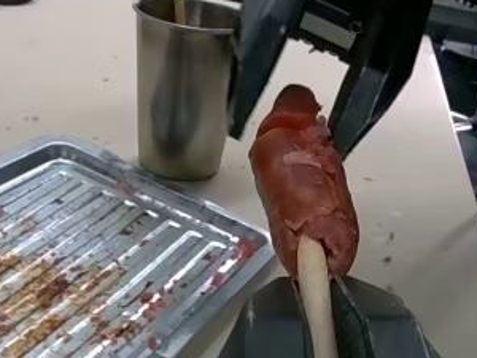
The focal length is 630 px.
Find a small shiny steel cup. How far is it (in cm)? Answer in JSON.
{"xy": [183, 62], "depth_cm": 31.7}
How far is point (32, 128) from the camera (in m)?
0.381
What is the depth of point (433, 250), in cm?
33.1
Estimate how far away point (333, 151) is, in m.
0.148
